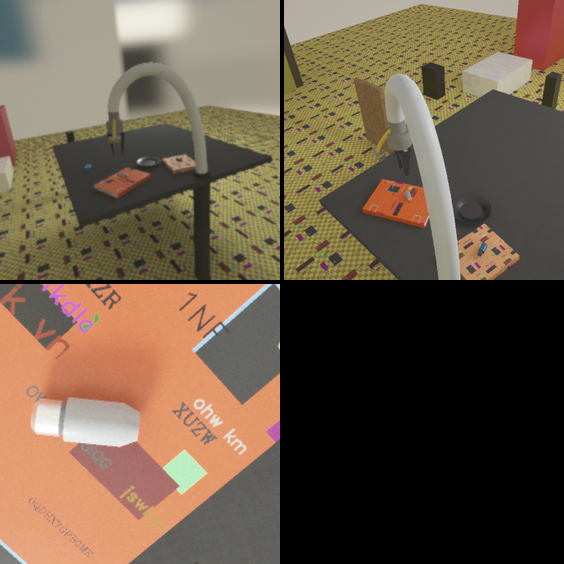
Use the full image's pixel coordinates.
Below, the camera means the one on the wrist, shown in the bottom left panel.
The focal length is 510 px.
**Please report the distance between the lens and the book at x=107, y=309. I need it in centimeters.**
Around 21.4 cm.

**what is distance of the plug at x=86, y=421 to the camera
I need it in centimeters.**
The depth is 21.1 cm.

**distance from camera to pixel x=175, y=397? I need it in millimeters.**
227 mm.

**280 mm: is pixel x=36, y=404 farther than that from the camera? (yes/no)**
No

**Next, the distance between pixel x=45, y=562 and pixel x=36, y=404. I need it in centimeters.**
That's roughly 8.3 cm.

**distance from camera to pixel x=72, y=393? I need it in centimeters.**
Maybe 22.6 cm.

